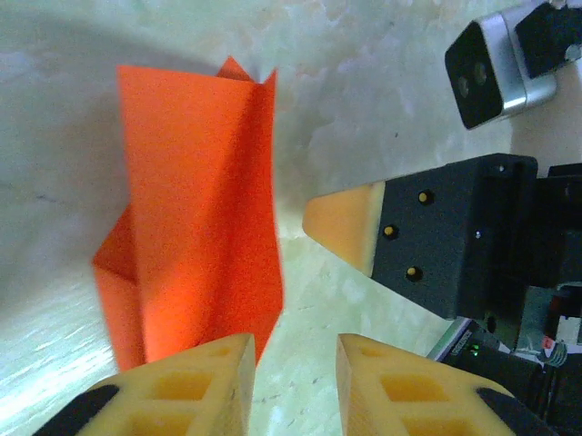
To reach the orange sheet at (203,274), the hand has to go left.
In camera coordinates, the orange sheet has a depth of 144 mm.
